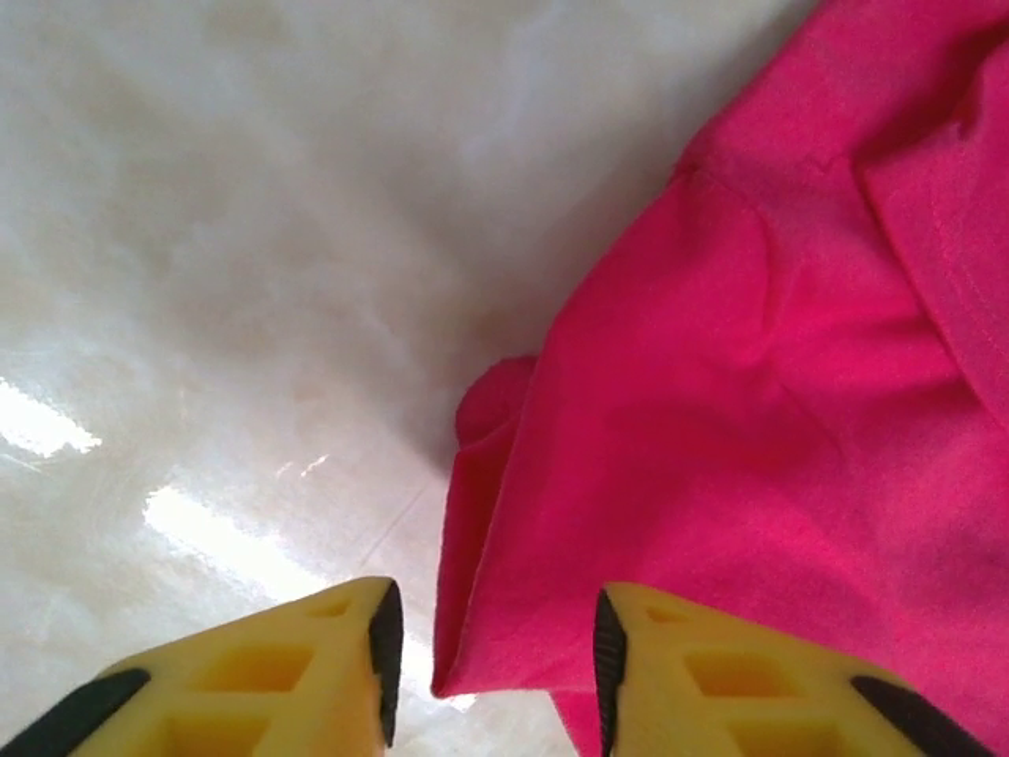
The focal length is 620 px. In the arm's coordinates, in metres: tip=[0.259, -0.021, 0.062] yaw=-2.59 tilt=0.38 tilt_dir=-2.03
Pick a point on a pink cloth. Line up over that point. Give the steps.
Pink cloth: at (754, 425)
Where the gripper would land: (449, 520)
Offset right in the image ≈ 0.075 m
Offset up in the image ≈ 0.011 m
Image right, in the arm's axes = (cos(yaw), sin(yaw)) = (cos(-2.59), sin(-2.59)) = (-0.852, -0.524)
Image up, in the arm's axes = (-sin(yaw), cos(yaw)) = (0.524, -0.852)
Move = offset right × image right + offset up × image up = 0.075 × (-0.852, -0.524) + 0.011 × (0.524, -0.852) = (-0.058, -0.049) m
New position = tip + move = (0.259, -0.021) + (-0.058, -0.049) = (0.201, -0.070) m
Distance to move = √((-0.058)² + (-0.049)²) = 0.076 m
Lined up before the move (within 0.02 m)? 0.076 ≥ 0.02, so no
